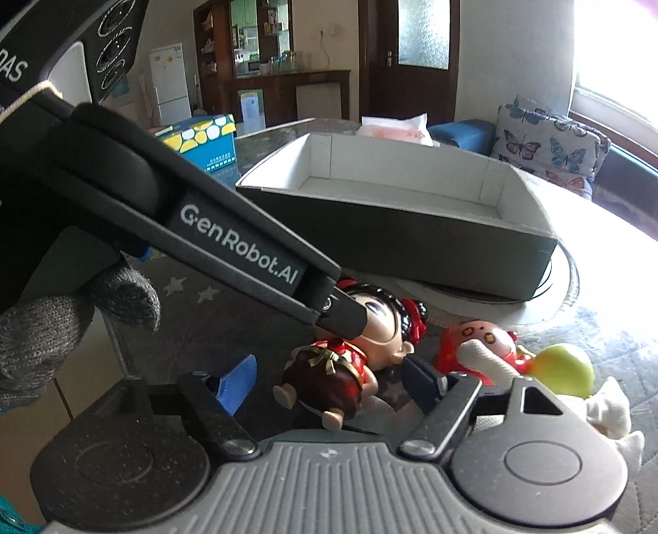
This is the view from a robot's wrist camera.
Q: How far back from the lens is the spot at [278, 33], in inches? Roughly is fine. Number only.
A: 97
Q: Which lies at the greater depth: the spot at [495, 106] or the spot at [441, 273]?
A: spot at [495, 106]
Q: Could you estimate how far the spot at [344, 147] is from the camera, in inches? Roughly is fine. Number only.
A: 15
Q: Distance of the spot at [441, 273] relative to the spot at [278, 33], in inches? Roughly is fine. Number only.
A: 142
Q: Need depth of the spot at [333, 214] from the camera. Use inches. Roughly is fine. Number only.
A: 9
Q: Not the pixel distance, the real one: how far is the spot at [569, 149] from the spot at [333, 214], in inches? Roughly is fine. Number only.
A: 62
